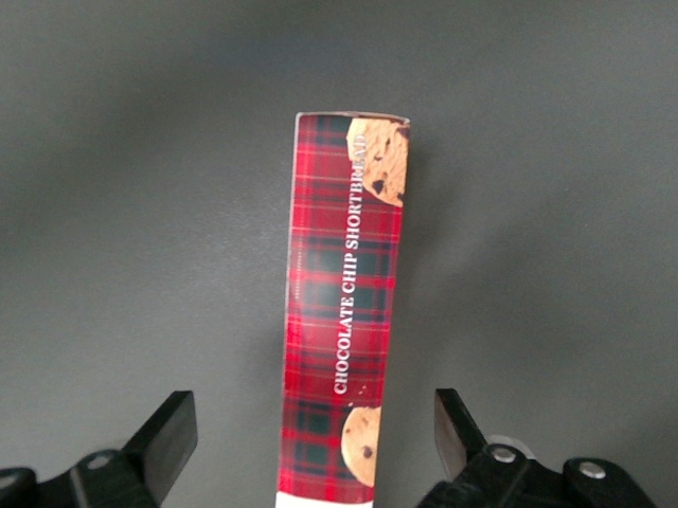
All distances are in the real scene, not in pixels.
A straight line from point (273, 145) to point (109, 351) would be 15.8 cm long.
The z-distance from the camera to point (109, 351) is 24.6 cm.
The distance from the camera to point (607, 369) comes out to 22.6 cm.
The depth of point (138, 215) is 23.5 cm.
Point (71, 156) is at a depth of 23.4 cm.
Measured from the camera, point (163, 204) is 23.4 cm away.
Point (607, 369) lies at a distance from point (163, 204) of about 26.5 cm.
